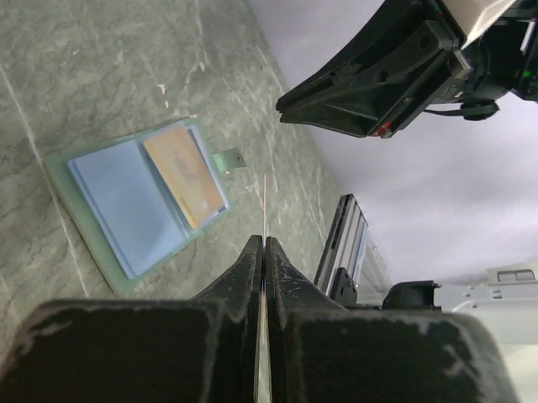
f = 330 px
Length of the tan-brown credit card at <172, 150> (longest side)? No need to be exact.
Approx. 3in.
I'd like the distance from the camera to the tan-brown credit card at <172, 150>. No need to be exact.
Approx. 11in.
